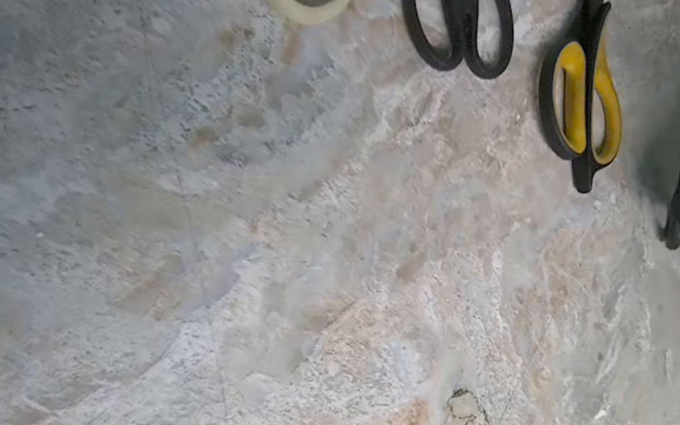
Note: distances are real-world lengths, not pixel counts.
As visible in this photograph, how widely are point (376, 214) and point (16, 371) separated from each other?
12.3cm

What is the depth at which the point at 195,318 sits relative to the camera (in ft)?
0.638

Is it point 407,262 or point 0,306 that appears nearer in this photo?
point 0,306

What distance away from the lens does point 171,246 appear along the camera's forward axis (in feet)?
0.636

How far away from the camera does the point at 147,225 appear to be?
7.54 inches

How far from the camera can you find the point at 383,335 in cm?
22.5

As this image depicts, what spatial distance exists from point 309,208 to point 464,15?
11.0cm

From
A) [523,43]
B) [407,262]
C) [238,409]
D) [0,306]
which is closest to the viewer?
[0,306]

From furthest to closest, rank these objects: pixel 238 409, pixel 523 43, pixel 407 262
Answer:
pixel 523 43 > pixel 407 262 > pixel 238 409

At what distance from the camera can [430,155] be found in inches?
9.57

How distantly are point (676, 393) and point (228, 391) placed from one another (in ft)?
0.991

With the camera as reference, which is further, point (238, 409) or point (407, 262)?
point (407, 262)

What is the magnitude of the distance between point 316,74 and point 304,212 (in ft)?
0.157

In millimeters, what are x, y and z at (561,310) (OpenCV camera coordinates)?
(119, 49, 277)

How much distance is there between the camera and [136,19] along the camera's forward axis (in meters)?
0.197

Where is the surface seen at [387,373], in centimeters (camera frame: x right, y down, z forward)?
(2.0, 6.3, 22.5)

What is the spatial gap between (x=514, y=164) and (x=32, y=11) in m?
0.186

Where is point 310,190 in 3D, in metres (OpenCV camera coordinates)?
(-0.008, -0.006, 0.217)

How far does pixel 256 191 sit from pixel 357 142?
45 mm

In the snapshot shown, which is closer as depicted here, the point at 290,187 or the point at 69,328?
the point at 69,328

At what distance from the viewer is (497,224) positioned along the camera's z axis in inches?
10.21

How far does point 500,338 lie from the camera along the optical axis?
0.255m

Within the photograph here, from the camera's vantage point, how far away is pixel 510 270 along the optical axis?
0.860 ft
